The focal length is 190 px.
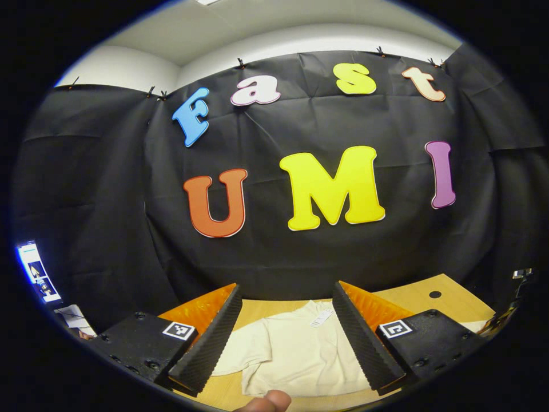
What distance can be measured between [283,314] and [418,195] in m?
0.681

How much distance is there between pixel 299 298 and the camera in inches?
25.05

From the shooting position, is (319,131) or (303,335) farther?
(319,131)

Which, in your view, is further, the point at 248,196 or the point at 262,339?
the point at 248,196

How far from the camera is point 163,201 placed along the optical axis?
742 mm

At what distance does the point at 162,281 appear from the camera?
2.463ft

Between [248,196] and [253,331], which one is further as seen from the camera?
[248,196]

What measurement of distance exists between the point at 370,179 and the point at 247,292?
691 millimetres

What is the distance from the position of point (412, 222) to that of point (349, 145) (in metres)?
0.385

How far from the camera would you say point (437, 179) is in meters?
0.455

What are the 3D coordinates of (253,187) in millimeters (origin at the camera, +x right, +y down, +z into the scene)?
(-79, -74, 661)

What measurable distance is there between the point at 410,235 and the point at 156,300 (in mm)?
1224

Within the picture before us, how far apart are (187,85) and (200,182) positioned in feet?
2.429

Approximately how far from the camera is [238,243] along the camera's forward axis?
2.233ft

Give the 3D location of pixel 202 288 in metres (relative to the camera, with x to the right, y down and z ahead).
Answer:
(-0.370, 0.457, 0.777)

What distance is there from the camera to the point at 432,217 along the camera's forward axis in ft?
1.564

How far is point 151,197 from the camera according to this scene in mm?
748

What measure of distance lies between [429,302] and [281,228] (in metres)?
0.624

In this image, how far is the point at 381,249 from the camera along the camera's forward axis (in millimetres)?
550

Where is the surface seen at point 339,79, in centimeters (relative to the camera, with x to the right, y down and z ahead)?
(26.3, -62.5, 57.0)

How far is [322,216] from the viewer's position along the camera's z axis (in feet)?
1.920
